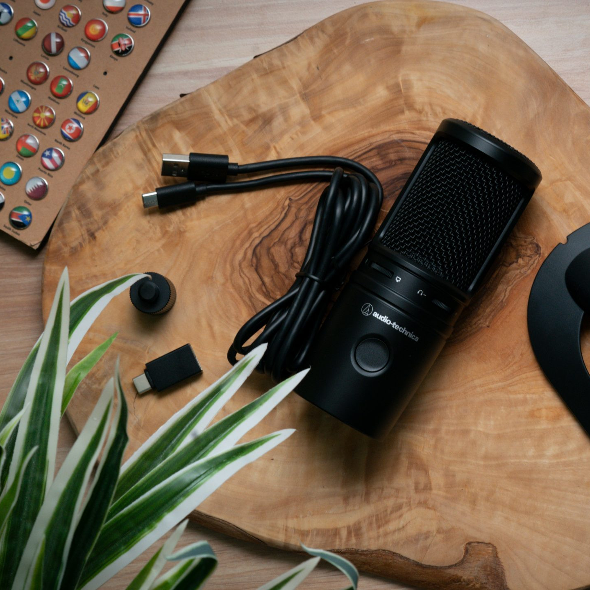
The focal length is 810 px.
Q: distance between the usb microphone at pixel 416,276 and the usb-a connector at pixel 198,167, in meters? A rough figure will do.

0.14 metres.

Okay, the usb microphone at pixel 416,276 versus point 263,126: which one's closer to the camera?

The usb microphone at pixel 416,276.

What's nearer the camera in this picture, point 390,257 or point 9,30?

Point 390,257.

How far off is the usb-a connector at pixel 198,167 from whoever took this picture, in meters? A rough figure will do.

0.43 metres.

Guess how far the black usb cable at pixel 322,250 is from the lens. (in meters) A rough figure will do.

0.41 metres.

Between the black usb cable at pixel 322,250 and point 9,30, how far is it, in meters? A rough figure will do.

0.23 metres.

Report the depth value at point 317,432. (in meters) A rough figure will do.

0.43 metres.

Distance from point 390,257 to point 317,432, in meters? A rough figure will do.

0.11 metres.

